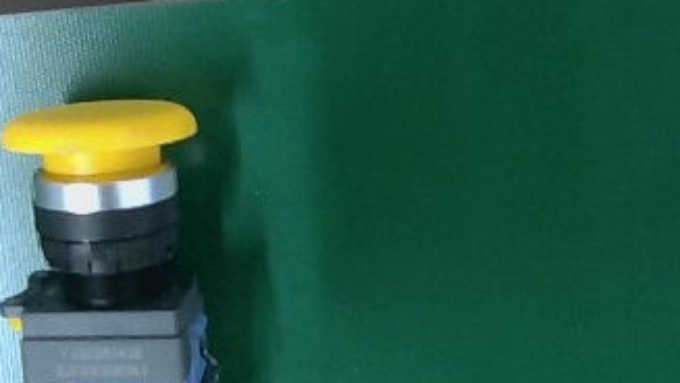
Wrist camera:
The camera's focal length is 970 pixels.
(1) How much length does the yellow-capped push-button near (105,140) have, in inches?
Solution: 1.4
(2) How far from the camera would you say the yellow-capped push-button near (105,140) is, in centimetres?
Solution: 18.8
